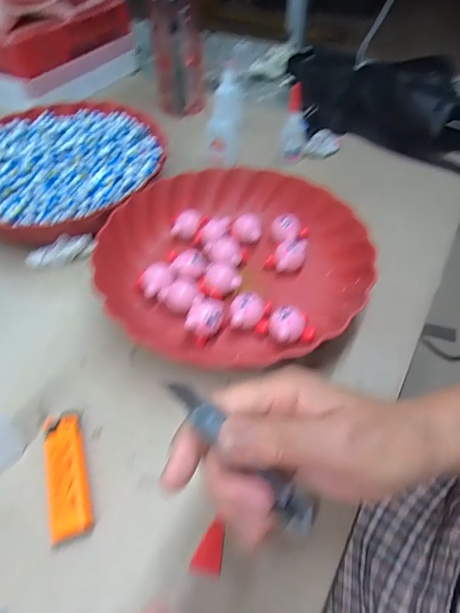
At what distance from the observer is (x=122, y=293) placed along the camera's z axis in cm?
36.4

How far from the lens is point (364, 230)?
14.53 inches

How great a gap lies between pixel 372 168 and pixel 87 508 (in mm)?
527

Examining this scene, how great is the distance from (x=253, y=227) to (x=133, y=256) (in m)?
0.12

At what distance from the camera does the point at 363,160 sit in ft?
1.85

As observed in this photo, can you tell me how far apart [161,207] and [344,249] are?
0.20 m

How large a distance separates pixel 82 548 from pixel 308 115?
57.2 cm

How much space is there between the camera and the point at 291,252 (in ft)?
1.26

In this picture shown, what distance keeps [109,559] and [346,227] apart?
1.075ft

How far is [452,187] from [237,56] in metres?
0.46

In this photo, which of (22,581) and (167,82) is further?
(167,82)

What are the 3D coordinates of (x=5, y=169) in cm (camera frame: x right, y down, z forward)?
(-24.6, -15.0, 43.4)

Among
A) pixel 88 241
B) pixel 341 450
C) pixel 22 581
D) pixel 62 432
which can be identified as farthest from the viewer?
pixel 88 241

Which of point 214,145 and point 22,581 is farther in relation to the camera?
point 214,145

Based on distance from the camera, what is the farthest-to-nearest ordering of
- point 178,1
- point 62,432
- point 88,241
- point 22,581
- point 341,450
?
point 178,1 → point 88,241 → point 62,432 → point 22,581 → point 341,450

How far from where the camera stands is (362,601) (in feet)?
1.04

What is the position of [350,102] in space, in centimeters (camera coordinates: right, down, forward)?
(17.2, -29.0, 56.5)

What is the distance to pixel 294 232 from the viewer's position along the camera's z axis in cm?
40.7

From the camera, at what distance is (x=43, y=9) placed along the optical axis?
0.63m

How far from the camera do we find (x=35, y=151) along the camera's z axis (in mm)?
445

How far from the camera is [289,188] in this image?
1.414ft

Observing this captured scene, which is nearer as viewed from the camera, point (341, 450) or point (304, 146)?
point (341, 450)

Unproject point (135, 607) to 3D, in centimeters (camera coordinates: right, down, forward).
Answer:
(-5.4, 17.3, 24.3)
